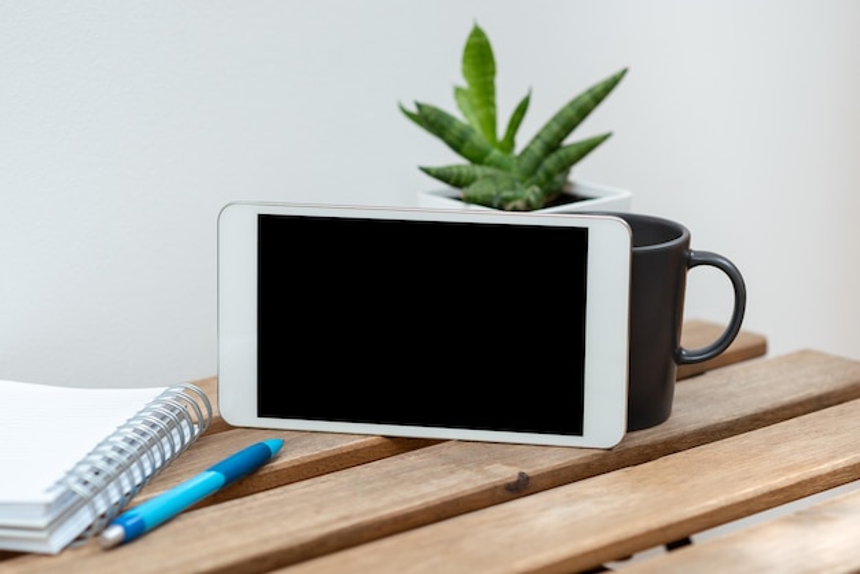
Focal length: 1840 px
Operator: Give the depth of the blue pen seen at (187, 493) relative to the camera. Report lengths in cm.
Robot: 79.9 cm
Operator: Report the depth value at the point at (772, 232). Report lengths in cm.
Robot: 130.4 cm
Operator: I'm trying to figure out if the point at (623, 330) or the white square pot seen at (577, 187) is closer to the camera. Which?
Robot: the point at (623, 330)
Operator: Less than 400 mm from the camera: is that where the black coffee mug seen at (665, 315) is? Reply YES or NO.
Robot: NO
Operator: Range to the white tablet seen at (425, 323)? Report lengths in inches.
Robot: 33.9 in
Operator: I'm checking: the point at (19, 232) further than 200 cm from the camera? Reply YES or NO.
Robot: NO
